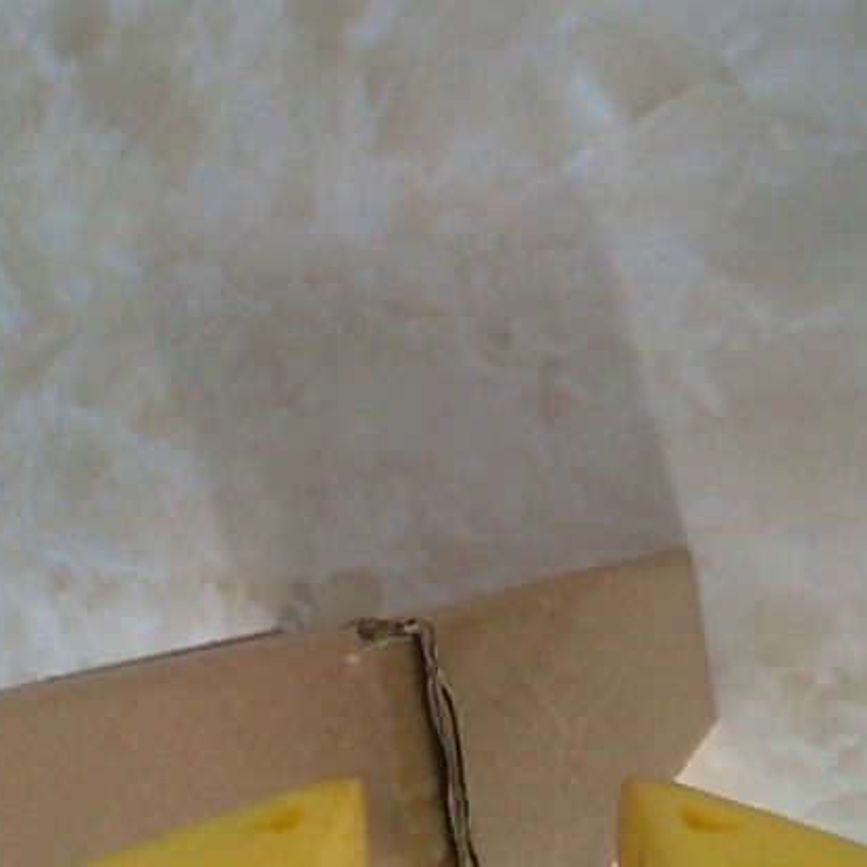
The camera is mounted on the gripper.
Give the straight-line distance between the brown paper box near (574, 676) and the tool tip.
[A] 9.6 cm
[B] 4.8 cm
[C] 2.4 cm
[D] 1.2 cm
[B] 4.8 cm
